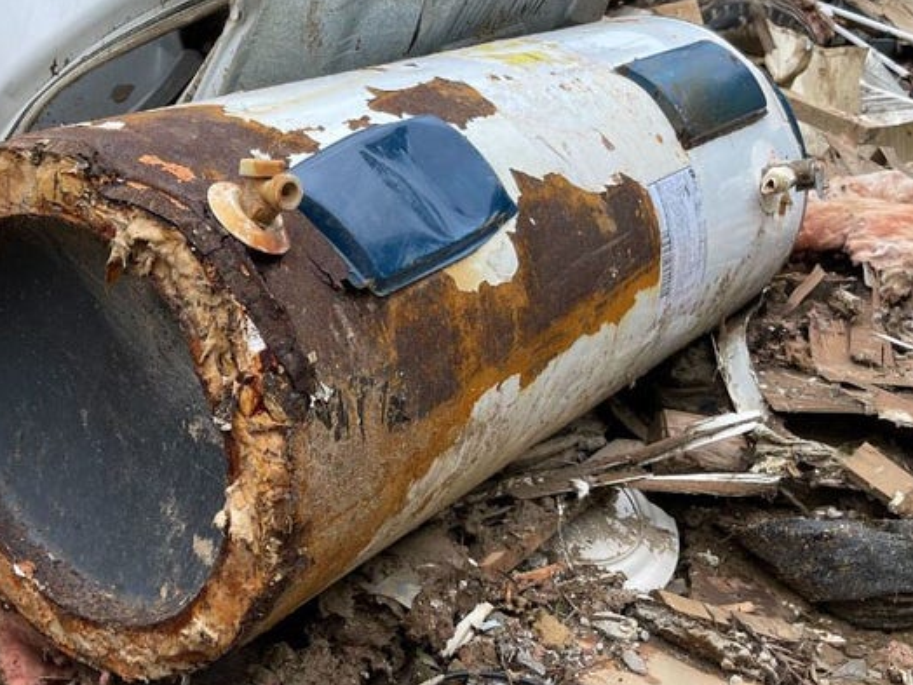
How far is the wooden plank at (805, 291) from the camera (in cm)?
370.1
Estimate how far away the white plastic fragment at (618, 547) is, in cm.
290.6
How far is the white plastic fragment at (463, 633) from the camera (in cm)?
249.0
